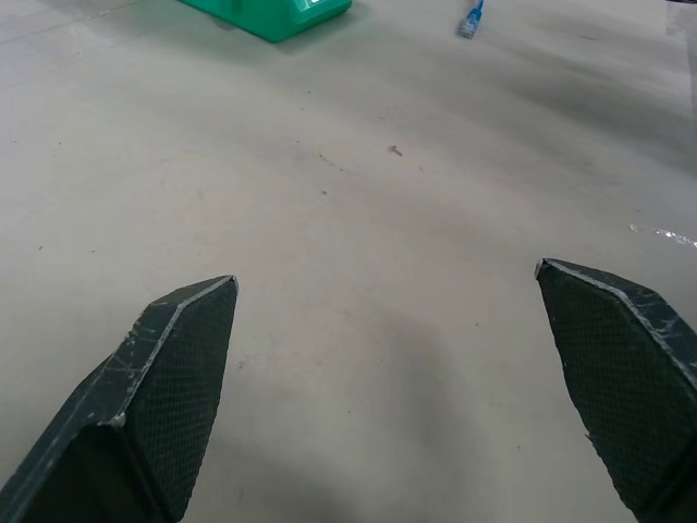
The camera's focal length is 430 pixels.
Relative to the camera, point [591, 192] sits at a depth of 21.3cm.
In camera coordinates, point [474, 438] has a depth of 11.7cm.
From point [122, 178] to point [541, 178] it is 19.1cm.
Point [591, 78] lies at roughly 31.4cm from the camera.
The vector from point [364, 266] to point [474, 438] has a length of 6.8cm.
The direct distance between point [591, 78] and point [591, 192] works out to 15.4cm.
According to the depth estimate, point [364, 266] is 15.7cm from the camera.
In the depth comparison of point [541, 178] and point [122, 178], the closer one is point [122, 178].
